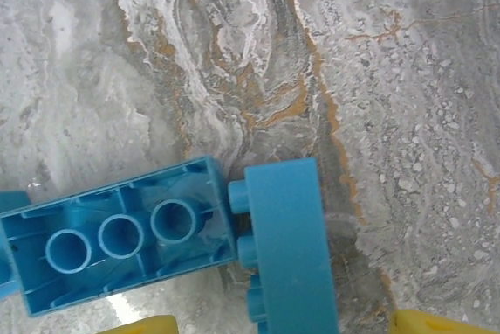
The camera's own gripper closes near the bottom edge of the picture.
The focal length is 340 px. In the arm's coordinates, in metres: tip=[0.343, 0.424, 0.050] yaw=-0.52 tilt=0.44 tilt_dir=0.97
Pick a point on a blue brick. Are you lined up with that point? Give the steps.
Blue brick: at (292, 281)
Going straight down, the gripper lands at: (284, 328)
Gap right in the picture ≈ 0.002 m
Gap up in the picture ≈ 0.013 m
Picture right, in the arm's axes = (cos(yaw), sin(yaw)) = (cos(-0.52), sin(-0.52)) = (0.868, -0.497)
Picture up, in the arm's axes = (-sin(yaw), cos(yaw)) = (0.497, 0.868)
Move = gap right · picture right + gap up · picture up = 0.002 · (0.868, -0.497) + 0.013 · (0.497, 0.868) = (0.008, 0.010) m
Target = tip + move = (0.343, 0.424) + (0.008, 0.010) = (0.351, 0.434) m
Distance to move = √(0.008² + 0.010²) = 0.013 m
Lined up (within 0.02 m)? 0.013 < 0.02, so yes
